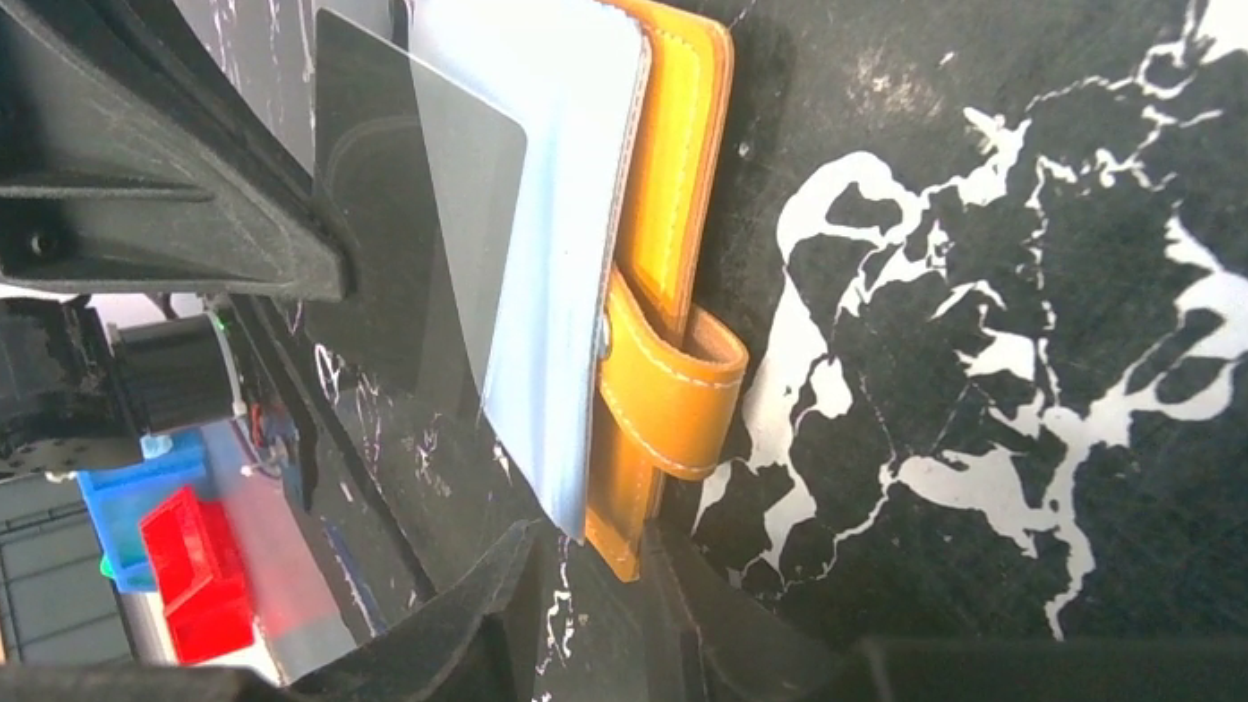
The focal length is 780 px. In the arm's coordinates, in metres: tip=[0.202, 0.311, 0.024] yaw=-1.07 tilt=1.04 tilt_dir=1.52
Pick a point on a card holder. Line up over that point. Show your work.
Card holder: at (675, 359)
Spot straight below the gripper: (598, 530)
Gap right in the image ≈ 0.023 m
Gap up in the image ≈ 0.041 m
Image right, in the arm's axes = (cos(yaw), sin(yaw)) = (cos(-1.07), sin(-1.07)) = (0.480, -0.877)
Image up, in the arm's axes = (-sin(yaw), cos(yaw)) = (0.877, 0.480)
Move = gap right × image right + gap up × image up = 0.023 × (0.480, -0.877) + 0.041 × (0.877, 0.480) = (0.047, 0.000) m
Goal = tip + move = (0.202, 0.311) + (0.047, 0.000) = (0.249, 0.311) m
Distance to move = √(0.047² + 0.000²) = 0.047 m
Already lined up (within 0.02 m)? 0.047 ≥ 0.02, so no
